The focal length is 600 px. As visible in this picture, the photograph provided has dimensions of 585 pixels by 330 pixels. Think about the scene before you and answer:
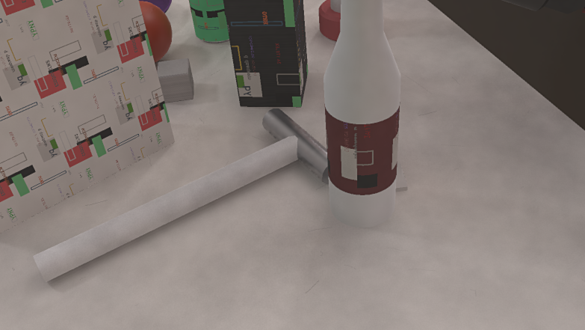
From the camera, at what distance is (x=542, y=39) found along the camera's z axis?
86.6 cm

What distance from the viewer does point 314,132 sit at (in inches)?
25.55

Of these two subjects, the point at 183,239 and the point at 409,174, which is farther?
the point at 409,174

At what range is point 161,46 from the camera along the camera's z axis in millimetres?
753

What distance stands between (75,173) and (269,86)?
0.226 m

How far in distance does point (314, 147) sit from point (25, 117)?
0.265 metres

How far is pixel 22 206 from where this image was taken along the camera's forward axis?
1.863 ft

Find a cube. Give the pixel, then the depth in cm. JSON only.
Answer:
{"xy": [175, 80], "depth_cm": 69.4}

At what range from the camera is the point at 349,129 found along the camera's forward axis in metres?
0.470

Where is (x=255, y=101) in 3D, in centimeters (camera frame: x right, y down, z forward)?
(-4.3, -7.2, 68.7)

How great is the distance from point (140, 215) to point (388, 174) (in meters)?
0.221

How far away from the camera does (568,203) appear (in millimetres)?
541

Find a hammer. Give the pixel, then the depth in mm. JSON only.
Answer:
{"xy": [190, 196], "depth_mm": 554}

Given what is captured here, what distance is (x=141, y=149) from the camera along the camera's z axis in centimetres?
62.8

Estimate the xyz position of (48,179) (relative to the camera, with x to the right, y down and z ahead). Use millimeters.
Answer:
(-233, 14, 573)

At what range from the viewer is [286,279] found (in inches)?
19.71

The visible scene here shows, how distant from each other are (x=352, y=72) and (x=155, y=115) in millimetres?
256

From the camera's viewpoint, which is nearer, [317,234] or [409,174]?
[317,234]

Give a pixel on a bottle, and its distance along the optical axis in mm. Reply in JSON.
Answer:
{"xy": [361, 108], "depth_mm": 454}
